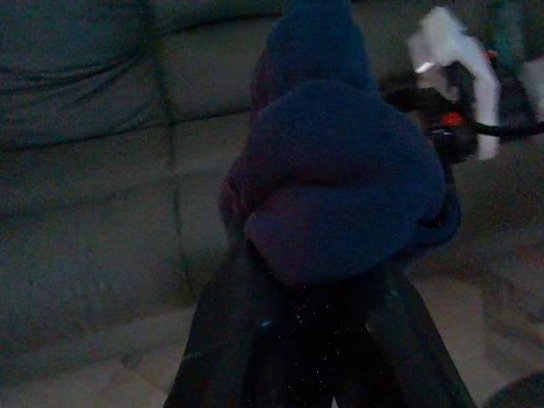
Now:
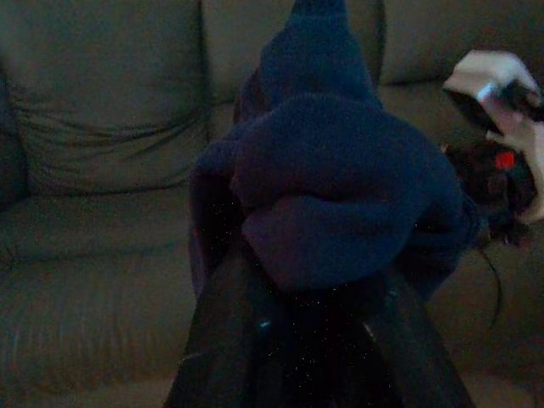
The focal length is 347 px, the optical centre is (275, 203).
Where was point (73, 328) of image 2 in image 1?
[46, 281]
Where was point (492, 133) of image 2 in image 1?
moved
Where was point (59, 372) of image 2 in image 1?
[40, 324]
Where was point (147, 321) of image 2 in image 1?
[122, 265]
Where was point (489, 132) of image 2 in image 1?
moved
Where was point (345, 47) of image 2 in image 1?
on the gripper
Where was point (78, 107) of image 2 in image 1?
[0, 46]
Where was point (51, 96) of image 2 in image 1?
out of view
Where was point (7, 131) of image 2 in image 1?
out of view
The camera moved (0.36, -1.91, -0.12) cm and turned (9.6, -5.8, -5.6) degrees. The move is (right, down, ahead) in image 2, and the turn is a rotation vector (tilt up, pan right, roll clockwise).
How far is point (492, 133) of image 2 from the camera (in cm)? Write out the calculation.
Match in image 1: it moved, so can't triangulate
Estimated depth ~ 22.3 cm
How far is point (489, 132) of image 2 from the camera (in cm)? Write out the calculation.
Match in image 1: it moved, so can't triangulate
Estimated depth ~ 22.6 cm
